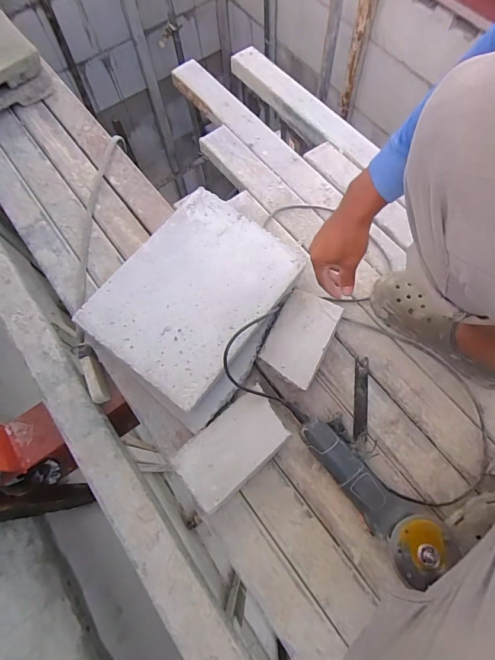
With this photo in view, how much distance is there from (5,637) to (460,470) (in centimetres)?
77.9

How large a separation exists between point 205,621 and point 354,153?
990 mm

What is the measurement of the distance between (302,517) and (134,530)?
0.28 m

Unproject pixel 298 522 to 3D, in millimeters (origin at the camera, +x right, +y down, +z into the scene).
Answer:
(85, 319, 612)

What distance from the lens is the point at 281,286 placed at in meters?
0.67

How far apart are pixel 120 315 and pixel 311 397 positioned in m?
0.37

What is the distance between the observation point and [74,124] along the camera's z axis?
0.98 metres

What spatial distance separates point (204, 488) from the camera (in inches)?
23.45

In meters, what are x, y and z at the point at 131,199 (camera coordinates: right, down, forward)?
(-0.278, -0.311, 0.883)

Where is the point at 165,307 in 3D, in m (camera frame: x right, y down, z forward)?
(-0.145, -0.040, 0.651)

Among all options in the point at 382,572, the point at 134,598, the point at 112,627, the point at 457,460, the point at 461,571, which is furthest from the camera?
the point at 134,598

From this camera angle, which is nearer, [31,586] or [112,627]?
[31,586]

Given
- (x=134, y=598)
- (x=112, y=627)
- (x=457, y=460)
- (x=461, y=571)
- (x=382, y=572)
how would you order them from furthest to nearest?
1. (x=134, y=598)
2. (x=112, y=627)
3. (x=457, y=460)
4. (x=382, y=572)
5. (x=461, y=571)

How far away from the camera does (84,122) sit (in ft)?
3.21

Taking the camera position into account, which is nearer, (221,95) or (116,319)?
(116,319)

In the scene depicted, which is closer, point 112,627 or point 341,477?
point 341,477

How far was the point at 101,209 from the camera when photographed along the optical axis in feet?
2.83

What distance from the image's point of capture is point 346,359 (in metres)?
0.71

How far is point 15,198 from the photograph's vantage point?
89.7cm

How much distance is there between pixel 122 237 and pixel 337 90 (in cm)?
205.3

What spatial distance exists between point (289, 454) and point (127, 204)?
67.1cm

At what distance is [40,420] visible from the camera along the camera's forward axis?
2.501ft

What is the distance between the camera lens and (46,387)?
72.0 centimetres
